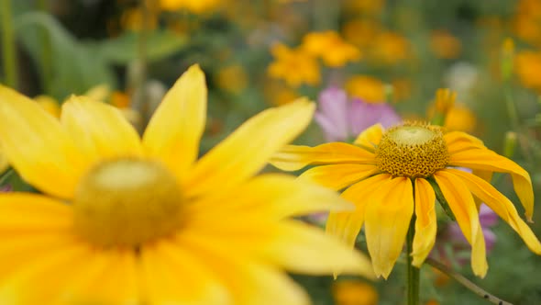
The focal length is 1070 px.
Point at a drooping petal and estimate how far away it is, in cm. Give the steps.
Location: (269, 199)
Endpoints: (186, 207), (349, 203)
Apparent size = sqrt((349 - 186)**2 + (207 - 203)**2) = 163 px
True size ~ 3.8 cm
Distance from the camera = focal length * true size / apparent size = 1070 * 3.8 / 163 = 24.9 cm
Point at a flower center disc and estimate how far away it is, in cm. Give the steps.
Location: (126, 203)
Endpoints: (74, 211), (182, 195)
Apparent size = sqrt((182 - 74)**2 + (211 - 195)**2) = 109 px
True size ~ 2.5 cm
Distance from the camera = focal length * true size / apparent size = 1070 * 2.5 / 109 = 24.5 cm
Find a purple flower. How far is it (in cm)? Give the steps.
Location: (350, 115)
Endpoints: (315, 113), (401, 119)
Apparent size = sqrt((401 - 315)**2 + (119 - 113)**2) = 86 px
True size ~ 3.4 cm
Distance from the camera = focal length * true size / apparent size = 1070 * 3.4 / 86 = 42.3 cm
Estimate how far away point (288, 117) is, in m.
0.262
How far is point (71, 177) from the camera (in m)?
0.265
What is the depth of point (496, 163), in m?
0.293
